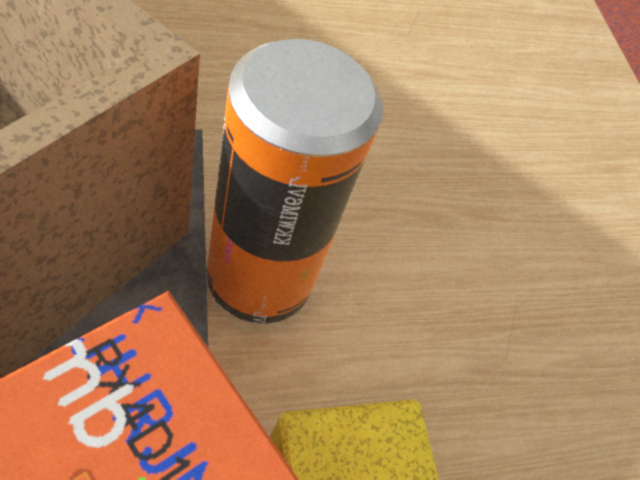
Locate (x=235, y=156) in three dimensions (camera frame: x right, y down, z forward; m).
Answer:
(-0.029, -0.029, 0.222)

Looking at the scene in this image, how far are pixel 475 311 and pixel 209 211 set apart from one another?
0.495 ft

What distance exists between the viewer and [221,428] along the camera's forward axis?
0.348 ft

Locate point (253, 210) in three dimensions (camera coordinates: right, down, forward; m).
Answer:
(-0.024, -0.011, 0.235)

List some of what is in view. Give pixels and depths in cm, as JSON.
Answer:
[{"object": "can", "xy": [286, 173], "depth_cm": 21.3}]

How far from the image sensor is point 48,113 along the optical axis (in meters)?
0.204

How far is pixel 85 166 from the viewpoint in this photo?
0.221 meters

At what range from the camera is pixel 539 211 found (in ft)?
1.283

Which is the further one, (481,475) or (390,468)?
(481,475)

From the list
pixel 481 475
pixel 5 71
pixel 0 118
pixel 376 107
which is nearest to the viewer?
pixel 376 107

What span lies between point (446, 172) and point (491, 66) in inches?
4.45

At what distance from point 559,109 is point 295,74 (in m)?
0.291

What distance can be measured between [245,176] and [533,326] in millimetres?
198

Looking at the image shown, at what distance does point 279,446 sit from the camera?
252 mm

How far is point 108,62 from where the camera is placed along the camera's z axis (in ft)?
0.821

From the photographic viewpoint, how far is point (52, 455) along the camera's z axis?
0.099m

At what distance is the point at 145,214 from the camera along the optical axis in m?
0.279

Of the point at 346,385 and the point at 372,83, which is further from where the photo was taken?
the point at 346,385
